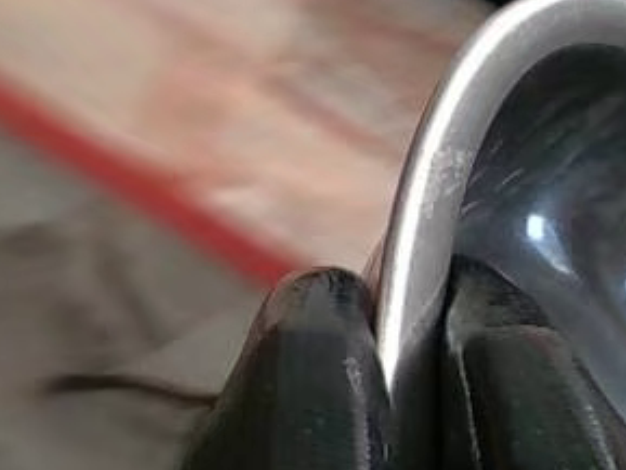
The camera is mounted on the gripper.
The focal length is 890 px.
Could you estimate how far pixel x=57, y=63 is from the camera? 12 in.
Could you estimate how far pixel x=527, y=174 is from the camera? 6 in.
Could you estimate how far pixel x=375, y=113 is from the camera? 18 in.
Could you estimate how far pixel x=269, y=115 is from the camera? 15 in.
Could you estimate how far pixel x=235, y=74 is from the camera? 16 in.
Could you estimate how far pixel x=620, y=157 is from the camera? 7 in.
